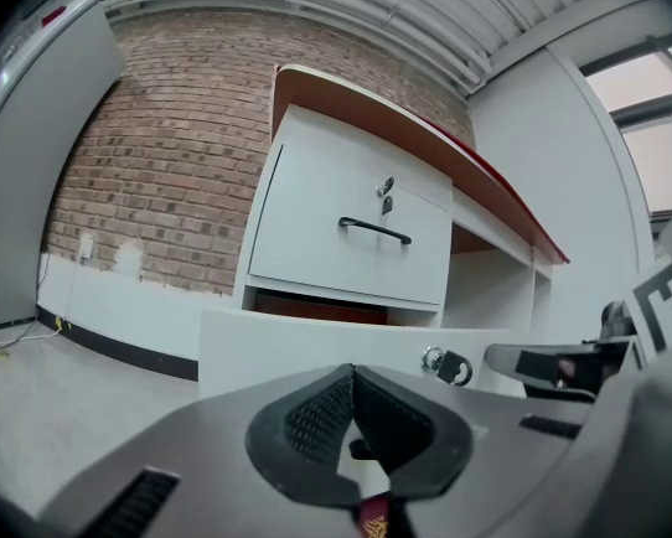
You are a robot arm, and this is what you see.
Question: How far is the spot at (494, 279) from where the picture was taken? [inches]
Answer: Approximately 23.8 in.

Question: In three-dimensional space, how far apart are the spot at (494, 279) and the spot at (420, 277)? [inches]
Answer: Looks like 23.4 in.

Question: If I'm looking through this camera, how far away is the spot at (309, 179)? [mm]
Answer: Roughly 230 mm.

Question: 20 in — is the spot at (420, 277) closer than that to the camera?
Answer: Yep

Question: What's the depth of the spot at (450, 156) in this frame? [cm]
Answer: Its depth is about 26.4 cm.

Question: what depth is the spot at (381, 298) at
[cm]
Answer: Roughly 25.7 cm.

